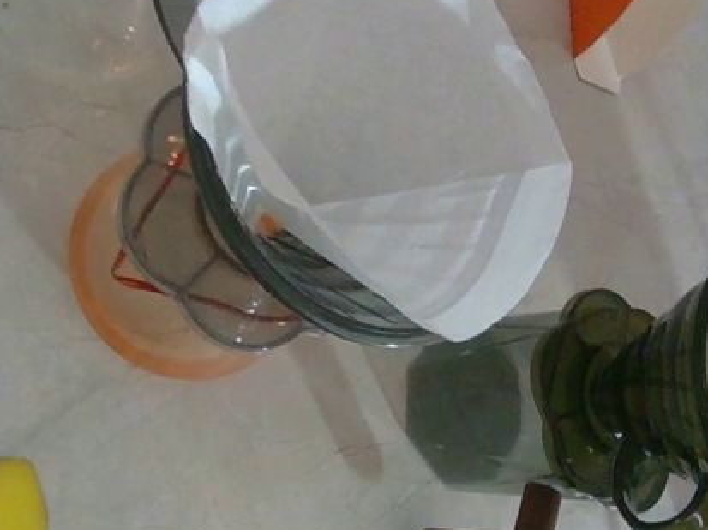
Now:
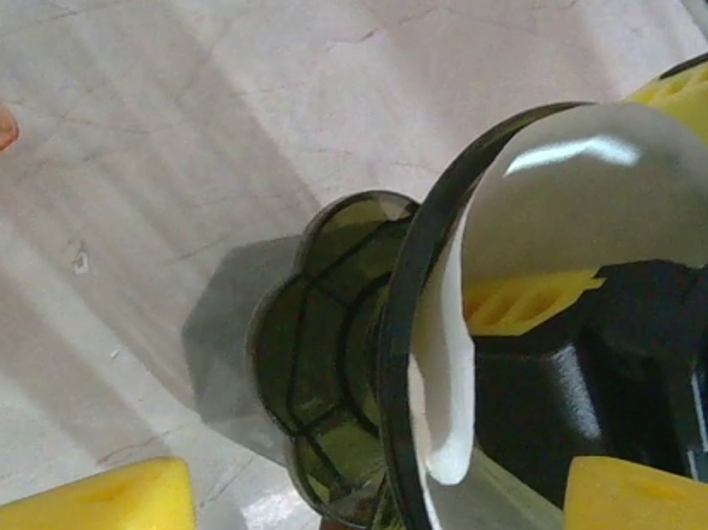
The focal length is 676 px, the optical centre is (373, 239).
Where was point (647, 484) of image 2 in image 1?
on the gripper
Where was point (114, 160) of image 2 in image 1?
hidden
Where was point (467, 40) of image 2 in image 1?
[589, 224]
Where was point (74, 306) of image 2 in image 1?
hidden
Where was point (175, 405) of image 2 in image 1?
[389, 424]
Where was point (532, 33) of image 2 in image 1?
[629, 230]
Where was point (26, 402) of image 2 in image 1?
[306, 391]
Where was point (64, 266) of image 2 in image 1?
hidden
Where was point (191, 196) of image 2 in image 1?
hidden
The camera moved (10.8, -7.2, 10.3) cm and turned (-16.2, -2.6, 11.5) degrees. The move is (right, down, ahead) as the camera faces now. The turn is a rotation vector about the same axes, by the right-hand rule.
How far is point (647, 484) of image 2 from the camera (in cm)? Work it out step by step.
In image 1: it moves with the camera, so can't triangulate
Estimated depth ~ 8.0 cm
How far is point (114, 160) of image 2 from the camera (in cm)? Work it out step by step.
In image 1: hidden, so can't triangulate
Estimated depth ~ 25.0 cm
